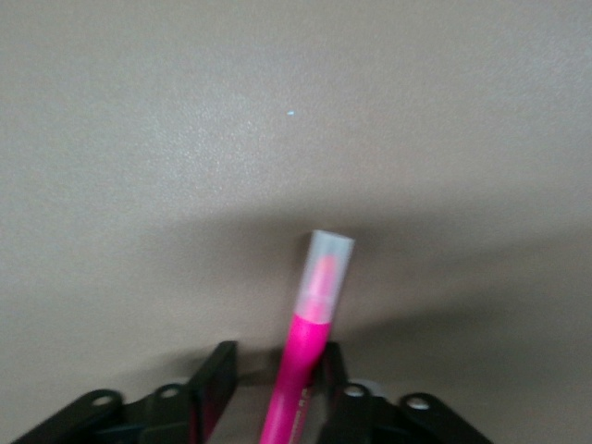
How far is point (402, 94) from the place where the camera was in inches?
5.57

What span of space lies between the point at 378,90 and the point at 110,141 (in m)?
0.11

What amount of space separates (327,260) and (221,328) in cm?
5.6

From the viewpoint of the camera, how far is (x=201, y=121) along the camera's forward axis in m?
0.14

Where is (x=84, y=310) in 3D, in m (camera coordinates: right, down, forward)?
(-0.089, 0.035, 0.148)

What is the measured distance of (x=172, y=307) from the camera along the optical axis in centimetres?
14.9

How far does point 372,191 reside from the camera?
14.5 centimetres

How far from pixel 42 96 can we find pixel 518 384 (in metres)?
0.23

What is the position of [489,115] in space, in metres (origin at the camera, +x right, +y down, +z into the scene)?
(0.077, -0.044, 0.143)

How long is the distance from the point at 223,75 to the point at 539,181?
135 millimetres

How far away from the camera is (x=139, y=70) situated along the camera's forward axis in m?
0.14

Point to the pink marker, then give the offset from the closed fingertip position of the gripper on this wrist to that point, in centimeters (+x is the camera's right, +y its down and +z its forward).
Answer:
[314, 304], offset (1.6, -3.3, -3.3)

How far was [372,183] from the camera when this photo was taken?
145 millimetres

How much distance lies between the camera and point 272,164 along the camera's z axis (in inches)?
5.64

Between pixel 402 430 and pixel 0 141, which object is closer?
pixel 402 430

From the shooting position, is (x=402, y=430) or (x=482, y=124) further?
(x=482, y=124)

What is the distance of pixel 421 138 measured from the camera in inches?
5.64

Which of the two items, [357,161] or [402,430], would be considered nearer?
[402,430]
